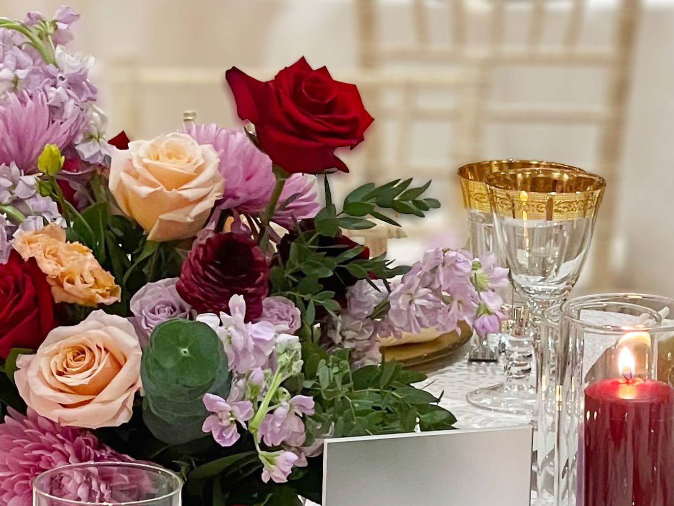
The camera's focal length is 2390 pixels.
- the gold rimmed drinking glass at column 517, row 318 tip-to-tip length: 0.18 m.
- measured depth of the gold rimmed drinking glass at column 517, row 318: 1.71 m.
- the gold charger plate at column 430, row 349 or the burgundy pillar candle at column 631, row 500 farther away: The gold charger plate.
